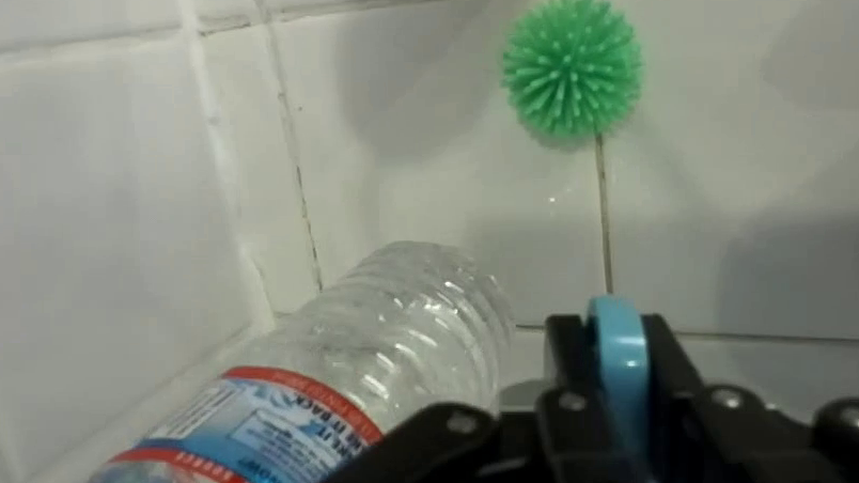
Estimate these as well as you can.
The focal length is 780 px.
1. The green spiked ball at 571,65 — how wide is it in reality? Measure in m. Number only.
0.039
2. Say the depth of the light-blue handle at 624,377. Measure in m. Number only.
0.150
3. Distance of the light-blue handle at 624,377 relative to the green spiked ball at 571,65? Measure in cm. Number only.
9.4
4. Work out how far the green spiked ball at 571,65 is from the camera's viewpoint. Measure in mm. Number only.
207
